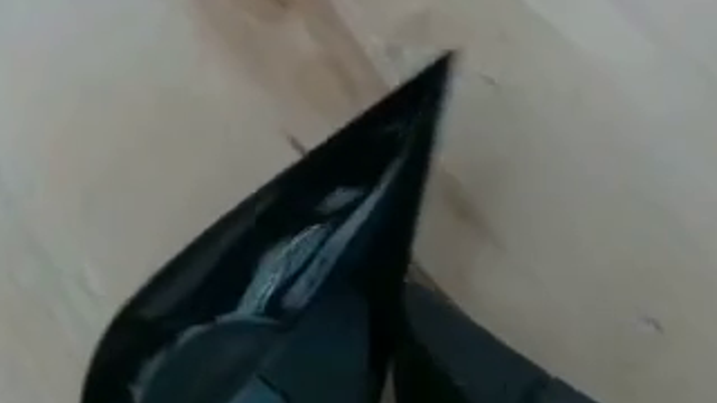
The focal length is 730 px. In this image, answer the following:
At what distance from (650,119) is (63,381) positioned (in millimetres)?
112

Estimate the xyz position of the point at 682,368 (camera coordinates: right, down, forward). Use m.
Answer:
(0.044, 0.023, 0.100)

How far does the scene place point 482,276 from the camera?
0.111 meters

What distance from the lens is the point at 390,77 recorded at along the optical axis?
0.399 feet

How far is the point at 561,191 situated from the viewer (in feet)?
0.358

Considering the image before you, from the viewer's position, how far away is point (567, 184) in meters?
0.109

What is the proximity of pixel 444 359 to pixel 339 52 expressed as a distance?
0.064 m

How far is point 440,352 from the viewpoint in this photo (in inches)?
3.24

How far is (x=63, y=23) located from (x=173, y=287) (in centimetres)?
6.8

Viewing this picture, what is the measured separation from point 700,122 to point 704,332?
29 millimetres

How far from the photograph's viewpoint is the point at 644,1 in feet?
0.358

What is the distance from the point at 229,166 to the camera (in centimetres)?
13.0

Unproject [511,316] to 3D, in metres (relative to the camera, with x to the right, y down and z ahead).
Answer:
(0.022, 0.017, 0.109)

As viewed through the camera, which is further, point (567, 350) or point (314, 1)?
point (314, 1)

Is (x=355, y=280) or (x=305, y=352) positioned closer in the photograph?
(x=305, y=352)

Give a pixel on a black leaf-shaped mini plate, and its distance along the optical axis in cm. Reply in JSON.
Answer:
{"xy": [249, 283], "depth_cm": 11.2}

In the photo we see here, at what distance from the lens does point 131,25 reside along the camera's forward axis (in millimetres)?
143

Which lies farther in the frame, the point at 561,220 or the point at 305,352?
the point at 561,220
